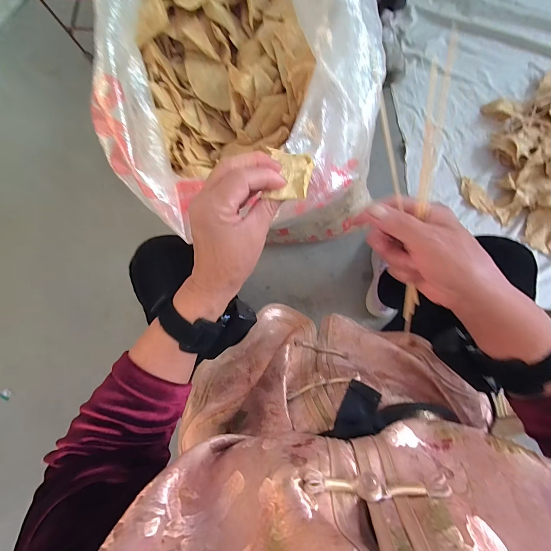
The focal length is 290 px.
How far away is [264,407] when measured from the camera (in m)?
0.299

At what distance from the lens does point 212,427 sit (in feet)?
1.211

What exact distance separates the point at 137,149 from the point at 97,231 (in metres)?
0.817

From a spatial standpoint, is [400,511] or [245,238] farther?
[245,238]

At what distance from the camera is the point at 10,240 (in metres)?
0.934

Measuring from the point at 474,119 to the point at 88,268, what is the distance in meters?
1.351

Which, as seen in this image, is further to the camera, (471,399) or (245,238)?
(471,399)

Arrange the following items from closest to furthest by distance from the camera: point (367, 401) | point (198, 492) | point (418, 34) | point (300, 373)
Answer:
point (198, 492) → point (367, 401) → point (300, 373) → point (418, 34)

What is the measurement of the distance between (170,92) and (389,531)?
53.2cm

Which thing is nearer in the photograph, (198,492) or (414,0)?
(198,492)

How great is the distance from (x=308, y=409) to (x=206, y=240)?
188 mm

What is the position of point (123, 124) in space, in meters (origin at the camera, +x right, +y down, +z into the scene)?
(-0.164, -0.162, 0.309)

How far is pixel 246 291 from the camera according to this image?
849 millimetres

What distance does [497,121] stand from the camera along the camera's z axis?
0.858m

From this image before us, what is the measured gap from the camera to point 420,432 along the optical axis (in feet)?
0.670

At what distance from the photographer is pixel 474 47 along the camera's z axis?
943 mm

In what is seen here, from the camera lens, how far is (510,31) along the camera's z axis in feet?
3.010

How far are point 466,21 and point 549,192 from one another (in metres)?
0.647

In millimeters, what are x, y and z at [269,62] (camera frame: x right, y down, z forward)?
(-9, -291, 392)

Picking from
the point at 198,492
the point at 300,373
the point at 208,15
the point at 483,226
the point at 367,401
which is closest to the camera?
the point at 198,492

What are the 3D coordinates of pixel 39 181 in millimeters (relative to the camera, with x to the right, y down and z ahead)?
(-773, -309, 937)

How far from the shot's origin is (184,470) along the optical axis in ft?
0.637

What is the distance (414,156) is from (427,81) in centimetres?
25.8
